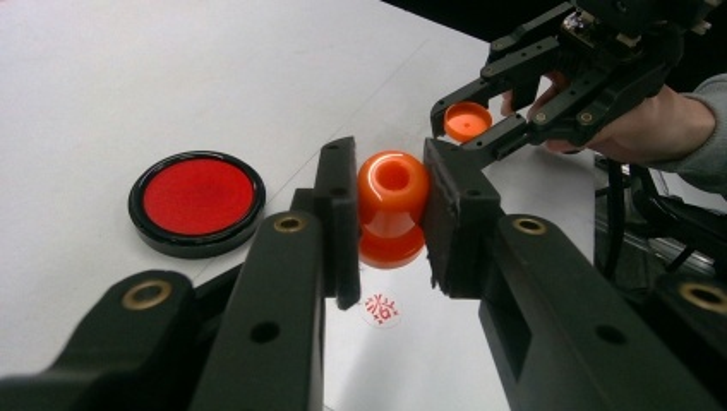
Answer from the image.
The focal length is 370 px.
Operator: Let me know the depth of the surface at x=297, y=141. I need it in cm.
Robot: Estimated at 26.3 centimetres.
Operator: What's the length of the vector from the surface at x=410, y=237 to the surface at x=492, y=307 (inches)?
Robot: It's about 1.2 inches.
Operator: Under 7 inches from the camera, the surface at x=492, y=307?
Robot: Yes
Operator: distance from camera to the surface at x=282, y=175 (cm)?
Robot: It's 23.7 centimetres away.
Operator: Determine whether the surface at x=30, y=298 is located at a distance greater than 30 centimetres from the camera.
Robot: No
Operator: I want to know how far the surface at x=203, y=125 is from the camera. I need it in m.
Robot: Around 0.253 metres.
